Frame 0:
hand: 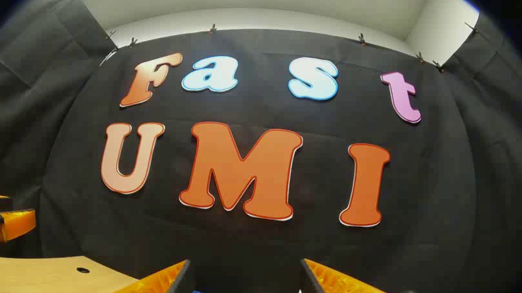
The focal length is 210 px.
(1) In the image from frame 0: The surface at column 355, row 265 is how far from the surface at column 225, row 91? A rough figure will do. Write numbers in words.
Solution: thirty-five inches
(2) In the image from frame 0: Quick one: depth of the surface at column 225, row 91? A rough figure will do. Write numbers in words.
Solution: thirty-three inches
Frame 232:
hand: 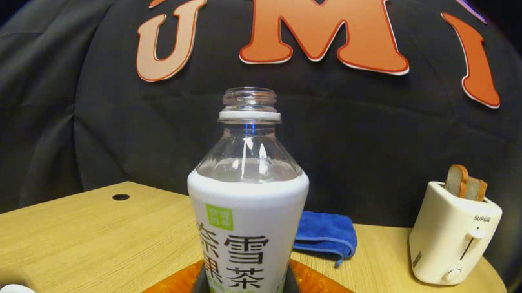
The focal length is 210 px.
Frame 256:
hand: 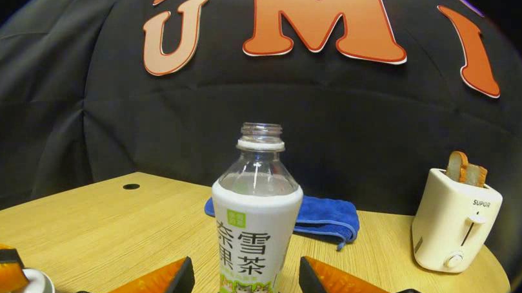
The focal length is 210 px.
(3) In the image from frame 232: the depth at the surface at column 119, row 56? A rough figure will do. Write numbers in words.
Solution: twenty-three inches
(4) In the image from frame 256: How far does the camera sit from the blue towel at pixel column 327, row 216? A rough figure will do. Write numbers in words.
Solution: fourteen inches
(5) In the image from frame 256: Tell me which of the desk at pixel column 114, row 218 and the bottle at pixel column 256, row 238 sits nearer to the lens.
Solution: the bottle
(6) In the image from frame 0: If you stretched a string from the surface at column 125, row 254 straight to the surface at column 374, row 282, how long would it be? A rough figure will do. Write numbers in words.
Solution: thirty-six inches
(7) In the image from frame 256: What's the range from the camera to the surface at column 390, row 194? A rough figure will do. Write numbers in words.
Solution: sixteen inches
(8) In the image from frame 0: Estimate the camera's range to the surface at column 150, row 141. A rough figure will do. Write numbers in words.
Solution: twenty-eight inches
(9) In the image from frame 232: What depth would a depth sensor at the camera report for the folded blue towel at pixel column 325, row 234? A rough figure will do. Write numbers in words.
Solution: thirteen inches
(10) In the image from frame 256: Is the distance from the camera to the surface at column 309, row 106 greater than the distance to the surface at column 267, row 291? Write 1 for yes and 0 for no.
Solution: 1
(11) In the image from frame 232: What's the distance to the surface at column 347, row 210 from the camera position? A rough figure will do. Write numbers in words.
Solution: seventeen inches
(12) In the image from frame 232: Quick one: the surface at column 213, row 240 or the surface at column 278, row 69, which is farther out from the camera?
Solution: the surface at column 278, row 69
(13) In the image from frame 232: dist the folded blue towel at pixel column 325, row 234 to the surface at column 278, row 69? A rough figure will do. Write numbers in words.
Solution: fifteen inches
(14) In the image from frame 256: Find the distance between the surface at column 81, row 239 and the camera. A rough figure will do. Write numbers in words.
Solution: ten inches
